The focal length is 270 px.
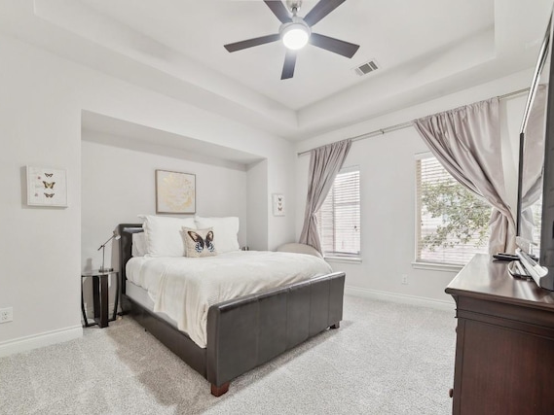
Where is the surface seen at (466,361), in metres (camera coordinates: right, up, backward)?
(0.63, -0.51, -0.92)

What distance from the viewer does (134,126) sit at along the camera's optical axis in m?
3.02

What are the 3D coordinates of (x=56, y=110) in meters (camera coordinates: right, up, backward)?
(-2.04, 0.90, -2.44)

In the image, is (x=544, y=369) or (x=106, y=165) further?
(x=106, y=165)

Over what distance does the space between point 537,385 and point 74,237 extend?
322 cm

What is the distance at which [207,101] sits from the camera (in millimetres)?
3382

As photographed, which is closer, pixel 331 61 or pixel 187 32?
pixel 187 32

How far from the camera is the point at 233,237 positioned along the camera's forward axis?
12.3 feet

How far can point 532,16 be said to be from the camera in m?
2.11

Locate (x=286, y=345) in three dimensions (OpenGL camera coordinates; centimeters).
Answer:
(7, -110, -215)

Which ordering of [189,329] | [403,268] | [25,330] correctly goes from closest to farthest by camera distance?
[189,329] < [25,330] < [403,268]

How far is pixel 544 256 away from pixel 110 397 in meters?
2.29

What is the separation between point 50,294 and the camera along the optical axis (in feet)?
7.82

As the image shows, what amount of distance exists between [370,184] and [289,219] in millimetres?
1561

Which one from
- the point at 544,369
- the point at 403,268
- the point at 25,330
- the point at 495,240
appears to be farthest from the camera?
the point at 403,268

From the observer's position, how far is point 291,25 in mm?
2145

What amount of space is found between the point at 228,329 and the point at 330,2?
2385 mm

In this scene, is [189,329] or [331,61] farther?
[331,61]

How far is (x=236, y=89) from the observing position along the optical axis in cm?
346

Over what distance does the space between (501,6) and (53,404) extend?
4.06m

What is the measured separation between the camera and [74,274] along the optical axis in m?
2.52

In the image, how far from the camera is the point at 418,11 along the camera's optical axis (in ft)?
7.91

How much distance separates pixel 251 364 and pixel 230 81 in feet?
10.2
